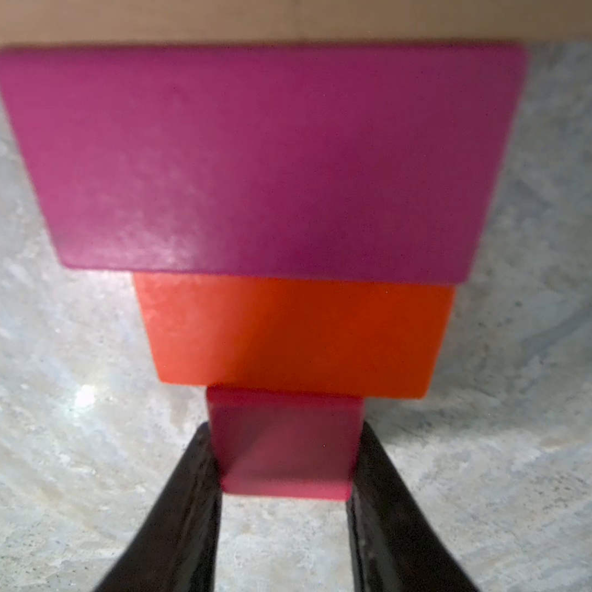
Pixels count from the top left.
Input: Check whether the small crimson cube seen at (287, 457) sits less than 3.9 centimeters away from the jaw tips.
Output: Yes
